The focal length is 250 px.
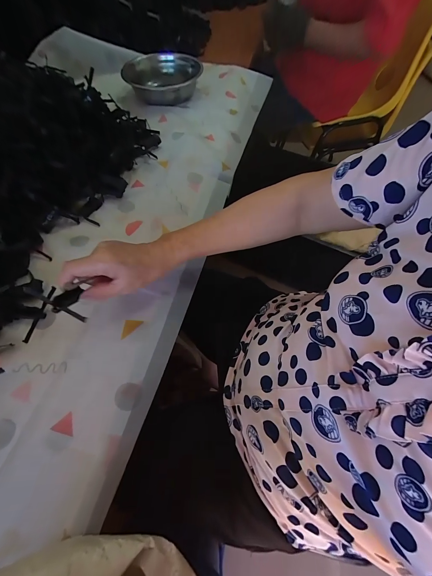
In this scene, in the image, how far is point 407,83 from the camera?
823 mm

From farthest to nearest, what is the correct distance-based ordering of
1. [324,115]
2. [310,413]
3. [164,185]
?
1. [324,115]
2. [164,185]
3. [310,413]

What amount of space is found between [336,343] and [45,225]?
0.494 meters

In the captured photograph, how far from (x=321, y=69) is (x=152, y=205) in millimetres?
746

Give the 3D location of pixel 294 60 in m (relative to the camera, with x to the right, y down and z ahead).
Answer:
(0.232, -0.671, 0.723)

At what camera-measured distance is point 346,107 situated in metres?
0.914

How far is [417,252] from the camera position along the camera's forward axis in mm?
202

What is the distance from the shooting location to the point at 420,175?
213mm

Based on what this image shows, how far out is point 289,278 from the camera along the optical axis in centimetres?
86.6

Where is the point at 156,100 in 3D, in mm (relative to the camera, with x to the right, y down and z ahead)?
(-150, -469, 614)

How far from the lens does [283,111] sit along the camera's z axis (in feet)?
2.835

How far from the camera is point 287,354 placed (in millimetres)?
286

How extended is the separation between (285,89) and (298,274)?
1.957 ft

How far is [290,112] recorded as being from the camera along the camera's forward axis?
877 mm

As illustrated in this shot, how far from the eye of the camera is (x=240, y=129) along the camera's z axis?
0.618 meters

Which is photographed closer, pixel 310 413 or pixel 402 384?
pixel 402 384

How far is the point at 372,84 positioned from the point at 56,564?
4.792 ft

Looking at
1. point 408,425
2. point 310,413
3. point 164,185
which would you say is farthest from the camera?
point 164,185

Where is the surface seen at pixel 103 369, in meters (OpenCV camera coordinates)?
(-0.147, 0.107, 0.321)

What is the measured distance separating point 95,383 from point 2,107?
46.7cm

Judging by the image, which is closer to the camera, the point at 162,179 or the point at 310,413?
the point at 310,413

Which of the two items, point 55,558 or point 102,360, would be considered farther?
point 102,360

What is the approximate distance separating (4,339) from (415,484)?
1.507ft
